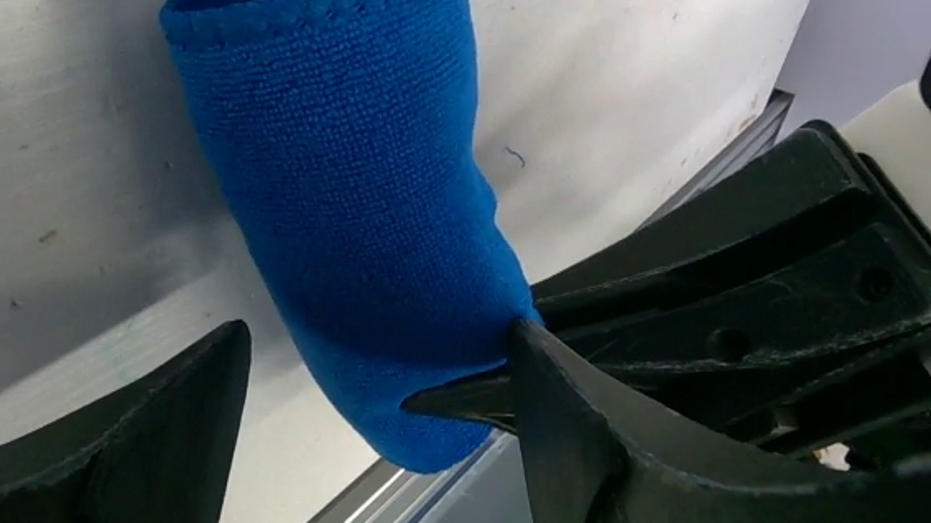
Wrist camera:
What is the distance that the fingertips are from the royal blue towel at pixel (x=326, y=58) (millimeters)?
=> approx 70mm
